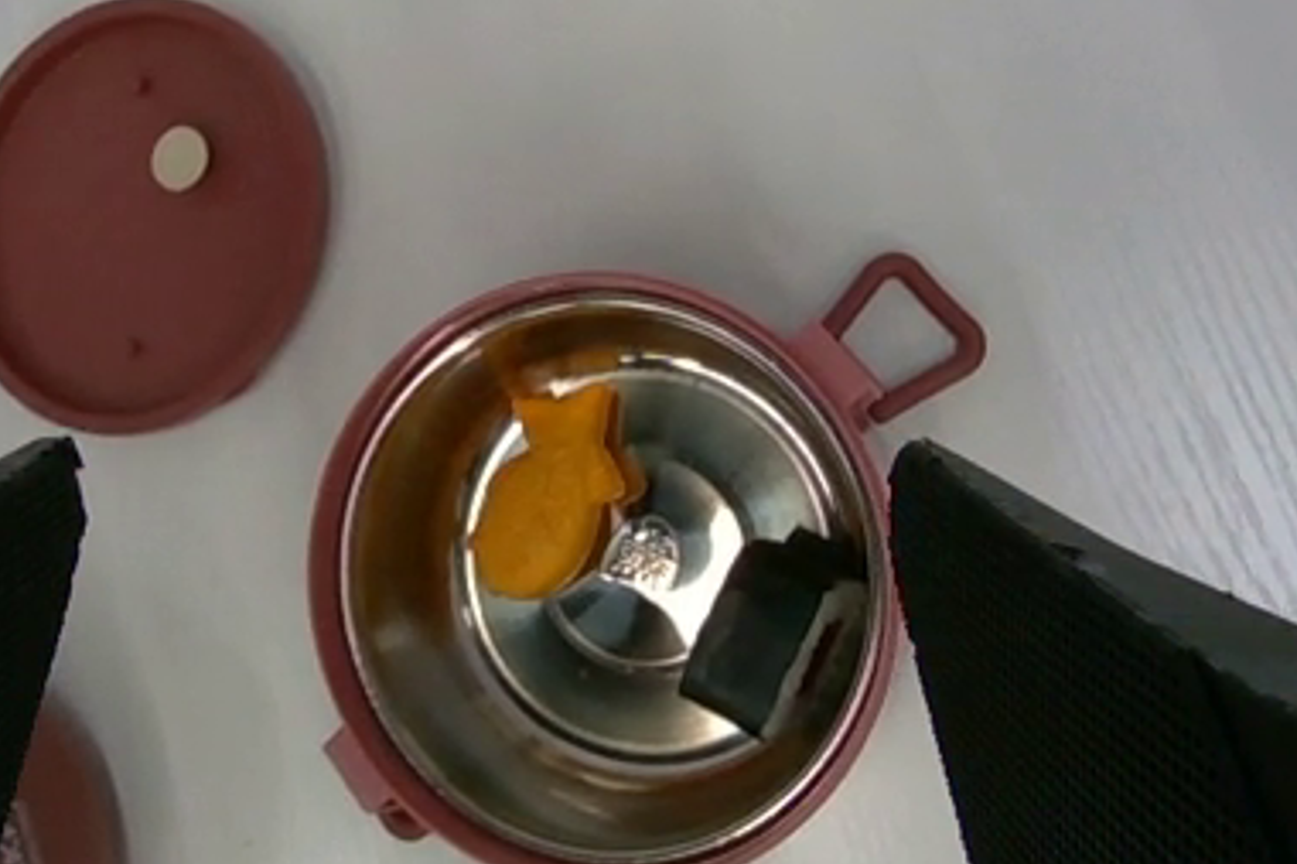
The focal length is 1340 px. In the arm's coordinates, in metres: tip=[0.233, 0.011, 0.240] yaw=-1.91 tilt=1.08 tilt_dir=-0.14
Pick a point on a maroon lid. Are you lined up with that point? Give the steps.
Maroon lid: at (141, 179)
Going straight down, the gripper lands at: (779, 487)
Gap right in the image ≈ -0.208 m
Gap up in the image ≈ 0.102 m
Image right, in the arm's axes = (cos(yaw), sin(yaw)) = (cos(-1.91), sin(-1.91)) = (-0.333, -0.943)
Image up, in the arm's axes = (-sin(yaw), cos(yaw)) = (0.943, -0.333)
Move = gap right × image right + gap up × image up = -0.208 × (-0.333, -0.943) + 0.102 × (0.943, -0.333) = (0.165, 0.162) m
New position = tip + move = (0.233, 0.011) + (0.165, 0.162) = (0.398, 0.173) m
Length of the move = √(0.165² + 0.162²) = 0.231 m
Lined up (within 0.02 m)? 0.231 ≥ 0.02, so no
